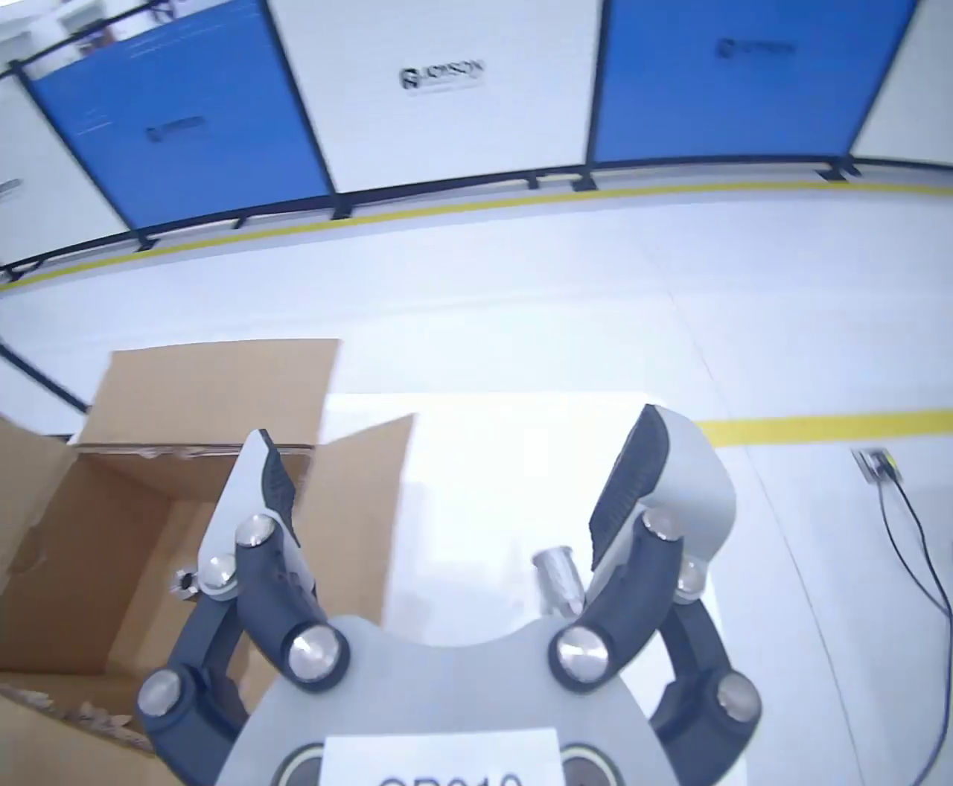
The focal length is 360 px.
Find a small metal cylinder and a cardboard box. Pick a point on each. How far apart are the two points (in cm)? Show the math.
Small metal cylinder: pixel (557, 577), depth: about 37.0 cm
Cardboard box: pixel (100, 516), depth: about 38.7 cm
Difference across the image: about 51.2 cm
Depth difference = 38.7 - 37.0 = 1.7 cm
Distance = sqrt(difference across the image^2 + depth difference^2) = sqrt(51.2^2 + 1.7^2) = 51.2 cm
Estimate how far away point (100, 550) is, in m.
0.385
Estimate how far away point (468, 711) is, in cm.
5.4
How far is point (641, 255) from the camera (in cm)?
165.6
